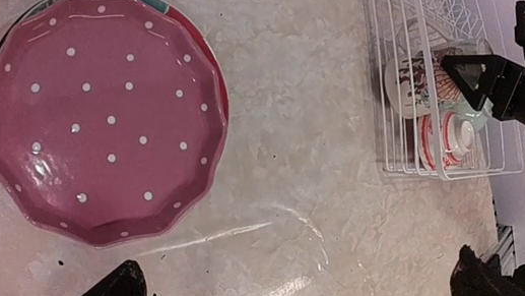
what's the in-plane offset to the rack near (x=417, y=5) from the tool tip's line
The move is 16.2 cm right and 0.9 cm up.
how much do we shift the wrist sideways to center the fingers on the pink plate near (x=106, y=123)
From here, 14.2 cm left.
How deep is the pink plate relative to the fingertips, in the gripper's pointing direction?
Approximately 15.3 cm.
How far does the arm still need to advance before the fingertips are even with the rack?
About 38.3 cm.
